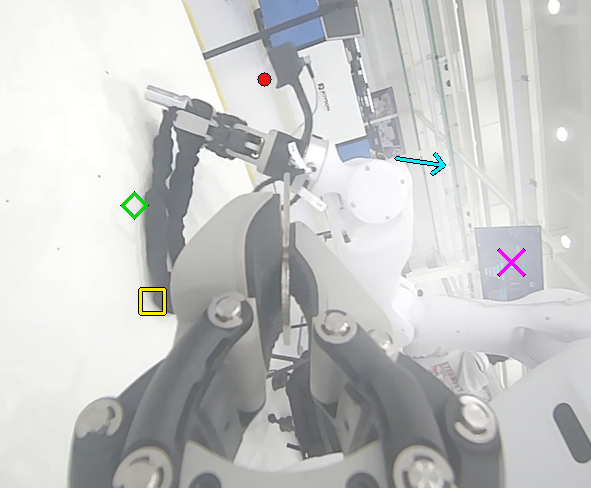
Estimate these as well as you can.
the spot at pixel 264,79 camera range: 13.6 ft
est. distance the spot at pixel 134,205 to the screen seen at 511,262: 14.0 ft
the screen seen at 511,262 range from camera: 12.9 ft
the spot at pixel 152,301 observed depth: 1.3 ft
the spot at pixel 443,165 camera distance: 19.3 ft
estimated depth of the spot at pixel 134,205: 1.3 ft
